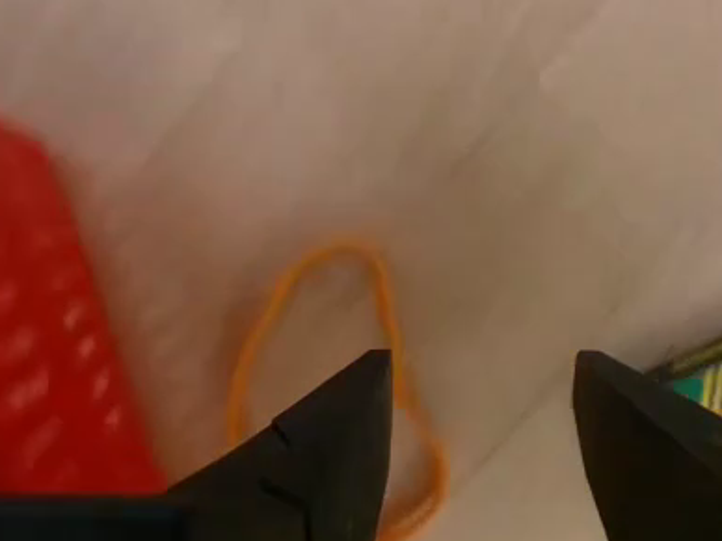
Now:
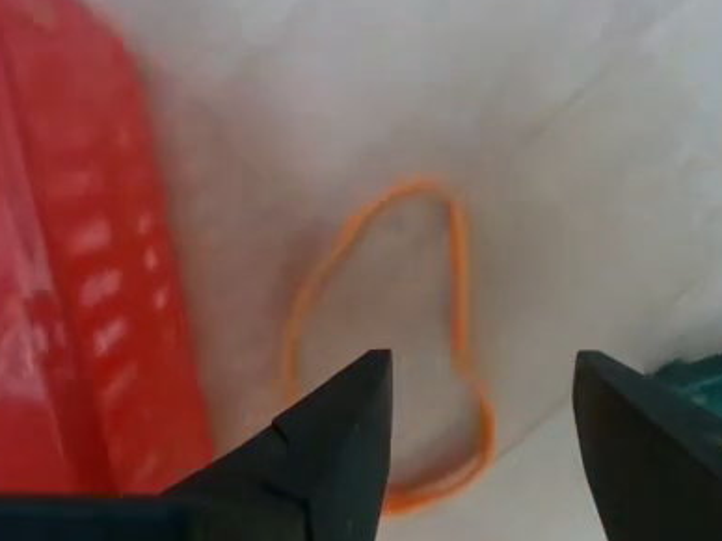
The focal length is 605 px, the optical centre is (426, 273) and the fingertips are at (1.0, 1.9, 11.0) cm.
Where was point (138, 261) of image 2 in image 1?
[70, 353]
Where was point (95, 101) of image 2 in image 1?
[8, 205]
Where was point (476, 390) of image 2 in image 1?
[423, 436]
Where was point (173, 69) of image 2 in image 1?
[94, 162]
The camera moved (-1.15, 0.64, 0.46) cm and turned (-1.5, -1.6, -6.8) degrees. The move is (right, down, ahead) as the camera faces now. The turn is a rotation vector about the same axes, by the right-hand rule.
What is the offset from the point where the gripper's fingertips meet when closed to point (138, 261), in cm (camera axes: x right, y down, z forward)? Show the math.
In image 1: (70, 353)
Lens distortion: small
Without the rotation = (70, 353) rotated by (1.5, 1.6, 6.8) degrees = (87, 295)
Disparity in x = 87 − 138 = -51 px
Pixels from centre = 87 − 426 = -339 px
Depth = (focal length × move right − pixels from centre × move ahead) ÷ disparity = (605 × (-1.15) − (-339) × 0.46) ÷ (-51) = (-695.75 − (-155.94)) ÷ (-51) = -539.81 ÷ (-51) = 10.6 cm
Right of the camera = (x − centre x) × depth ÷ focal length = (138 − 426) × 10.6 ÷ 605 = -5.0 cm
Down from the camera = (y − centre y) × depth ÷ focal length = (261 − 273) × 10.6 ÷ 605 = -0.2 cm
Offset = (right, down, depth) − fingertips = (-5.0, -0.2, 10.6) − (1.0, 1.9, 11.0) = (-6.0, -2.1, -0.4) cm
Between the fingers? no
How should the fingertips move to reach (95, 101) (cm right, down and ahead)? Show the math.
In image 1: (8, 205)
Lens distortion: small
Without the rotation = (8, 205) rotated by (1.5, 1.6, 6.8) degrees = (42, 143)
Disparity in x = 42 − 95 = -53 px
Pixels from centre = 42 − 426 = -384 px
Depth = (focal length × move right − pixels from centre × move ahead) ÷ disparity = (605 × (-1.15) − (-384) × 0.46) ÷ (-53) = (-695.75 − (-176.64)) ÷ (-53) = -519.11 ÷ (-53) = 9.8 cm
Right of the camera = (x − centre x) × depth ÷ focal length = (95 − 426) × 9.8 ÷ 605 = -5.4 cm
Down from the camera = (y − centre y) × depth ÷ focal length = (101 − 273) × 9.8 ÷ 605 = -2.8 cm
Offset = (right, down, depth) − fingertips = (-5.4, -2.8, 9.8) − (1.0, 1.9, 11.0) = (-6.4, -4.7, -1.2) cm
Between the fingers? no
